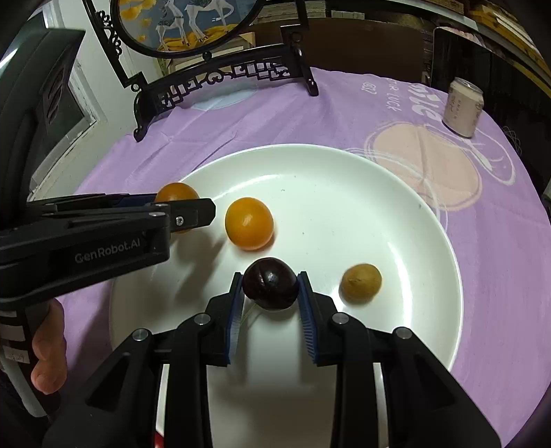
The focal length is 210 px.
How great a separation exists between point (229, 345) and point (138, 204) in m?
0.11

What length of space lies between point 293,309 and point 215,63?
0.44 metres

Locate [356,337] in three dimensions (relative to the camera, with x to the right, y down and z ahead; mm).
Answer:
(28, 39, 63)

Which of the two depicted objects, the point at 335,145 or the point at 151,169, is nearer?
the point at 335,145

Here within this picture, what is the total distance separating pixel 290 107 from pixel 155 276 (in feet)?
1.01

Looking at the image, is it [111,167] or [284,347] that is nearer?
[284,347]

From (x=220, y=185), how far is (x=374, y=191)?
138mm

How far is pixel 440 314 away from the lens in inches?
3.79

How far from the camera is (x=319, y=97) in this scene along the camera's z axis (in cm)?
32.6

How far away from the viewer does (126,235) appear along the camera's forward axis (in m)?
0.06

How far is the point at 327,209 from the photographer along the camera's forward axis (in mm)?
175

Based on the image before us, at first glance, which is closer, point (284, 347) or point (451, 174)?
point (284, 347)

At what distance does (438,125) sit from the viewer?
0.24m

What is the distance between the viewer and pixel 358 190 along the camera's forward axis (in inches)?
6.68

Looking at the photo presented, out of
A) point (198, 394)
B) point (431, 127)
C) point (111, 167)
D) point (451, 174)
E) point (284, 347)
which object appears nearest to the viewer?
point (198, 394)

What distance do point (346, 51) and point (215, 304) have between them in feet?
3.55

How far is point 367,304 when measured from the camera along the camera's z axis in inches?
5.06

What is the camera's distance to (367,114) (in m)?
0.27

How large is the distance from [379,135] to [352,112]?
0.07 m

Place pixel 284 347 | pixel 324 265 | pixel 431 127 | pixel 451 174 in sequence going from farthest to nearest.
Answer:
pixel 431 127, pixel 451 174, pixel 324 265, pixel 284 347

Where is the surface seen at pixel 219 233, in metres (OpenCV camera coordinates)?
(-0.048, 0.008, 0.179)

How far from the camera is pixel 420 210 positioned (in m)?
0.13

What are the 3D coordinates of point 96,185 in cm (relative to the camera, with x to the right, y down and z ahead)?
(-34.5, -7.4, 29.9)
